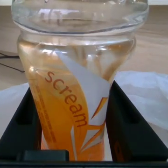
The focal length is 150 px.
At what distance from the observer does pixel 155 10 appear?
0.883 ft

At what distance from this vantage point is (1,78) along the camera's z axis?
0.914ft

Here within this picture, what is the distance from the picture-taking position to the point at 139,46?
30.7 cm

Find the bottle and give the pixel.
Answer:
[74,100]

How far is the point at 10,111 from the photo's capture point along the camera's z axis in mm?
208
